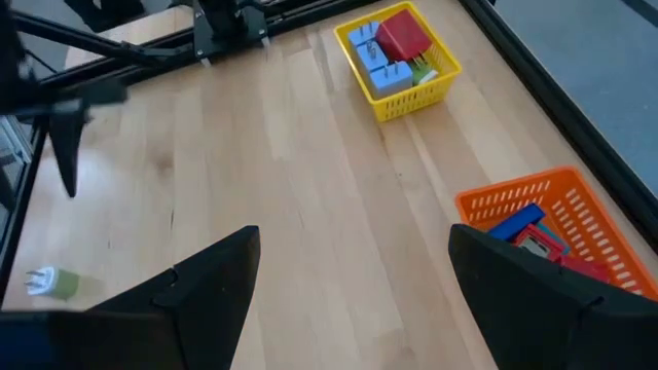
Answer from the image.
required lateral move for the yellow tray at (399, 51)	right
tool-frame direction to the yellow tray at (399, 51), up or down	up
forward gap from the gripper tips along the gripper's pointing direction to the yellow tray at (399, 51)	338 mm
